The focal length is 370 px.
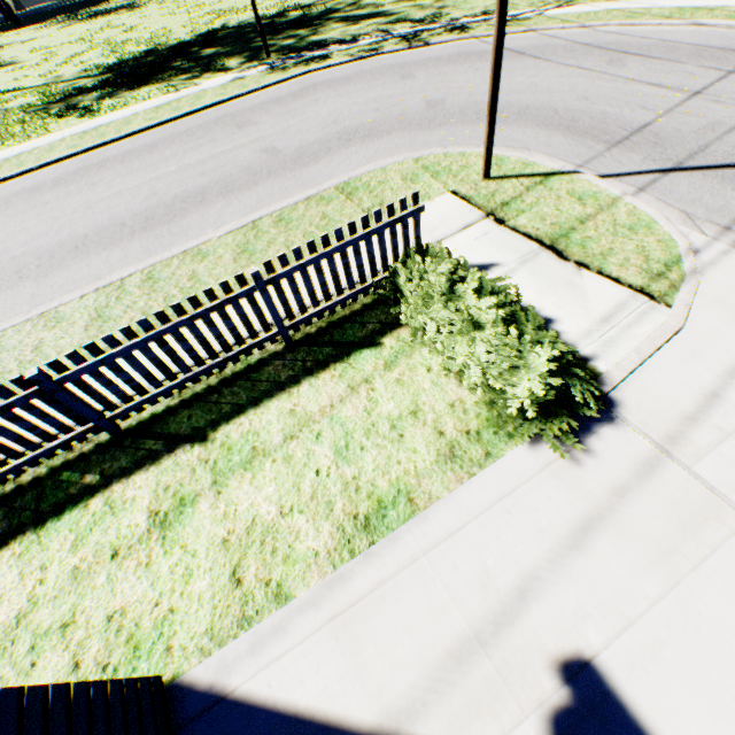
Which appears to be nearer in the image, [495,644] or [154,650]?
[495,644]

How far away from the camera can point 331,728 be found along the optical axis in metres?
2.77

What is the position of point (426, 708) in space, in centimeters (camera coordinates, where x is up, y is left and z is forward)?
(-256, -44, 276)

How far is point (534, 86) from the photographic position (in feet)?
31.6

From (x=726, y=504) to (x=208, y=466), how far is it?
203 inches

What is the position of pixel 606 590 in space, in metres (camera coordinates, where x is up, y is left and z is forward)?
(-1.83, -1.96, 3.02)

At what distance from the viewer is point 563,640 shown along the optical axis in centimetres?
287

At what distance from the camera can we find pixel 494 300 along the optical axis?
420 centimetres

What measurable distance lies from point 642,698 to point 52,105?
26789 millimetres

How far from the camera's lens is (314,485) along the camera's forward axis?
396cm

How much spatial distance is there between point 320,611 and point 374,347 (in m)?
3.05

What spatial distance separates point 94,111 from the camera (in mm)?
15180

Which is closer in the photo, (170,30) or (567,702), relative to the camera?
(567,702)

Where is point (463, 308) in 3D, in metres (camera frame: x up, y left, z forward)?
(0.71, -1.15, 4.43)

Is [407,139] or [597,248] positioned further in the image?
[407,139]

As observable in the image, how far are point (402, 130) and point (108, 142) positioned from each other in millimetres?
10153

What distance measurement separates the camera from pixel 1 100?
1958cm

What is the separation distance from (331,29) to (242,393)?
70.1 ft

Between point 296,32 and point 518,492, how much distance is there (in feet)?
79.8

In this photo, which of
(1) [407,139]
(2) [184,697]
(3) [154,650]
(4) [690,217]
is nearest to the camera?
(2) [184,697]

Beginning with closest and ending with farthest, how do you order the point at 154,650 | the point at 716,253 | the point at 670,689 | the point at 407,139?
the point at 670,689, the point at 154,650, the point at 716,253, the point at 407,139

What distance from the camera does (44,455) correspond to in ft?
14.8

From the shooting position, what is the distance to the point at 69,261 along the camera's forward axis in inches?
309
